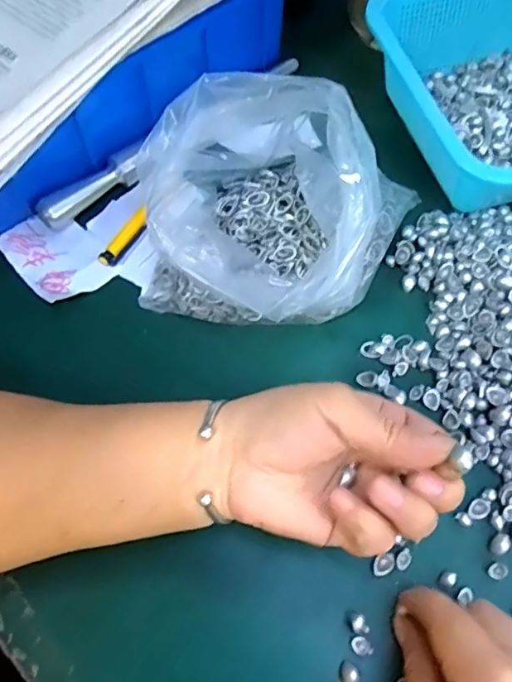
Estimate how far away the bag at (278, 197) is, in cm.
35.0
